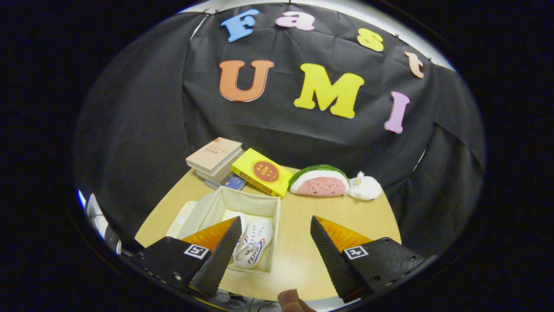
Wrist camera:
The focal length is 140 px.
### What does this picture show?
A fisheye view shows a two-jawed gripper over a wooden table with an open bin, a stack of boxes or books, and soft toys in front of a black curtain with colorful letters.

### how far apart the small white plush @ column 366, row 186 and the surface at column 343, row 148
29.5 centimetres

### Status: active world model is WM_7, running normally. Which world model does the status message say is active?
The active world model is WM_7.

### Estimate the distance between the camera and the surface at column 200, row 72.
55.7 centimetres

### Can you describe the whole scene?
A light wooden table holds a pale open bin with a white patterned item inside, a stack of box- or book-like items, a yellow item with a red emblem, a watermelon-slice plush and a small white object. Two black and orange gripper jaws reach in from the bottom. Behind the table, a black curtain carries colorful letters reading "Fast UMI".

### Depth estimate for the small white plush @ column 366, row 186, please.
46.2 centimetres

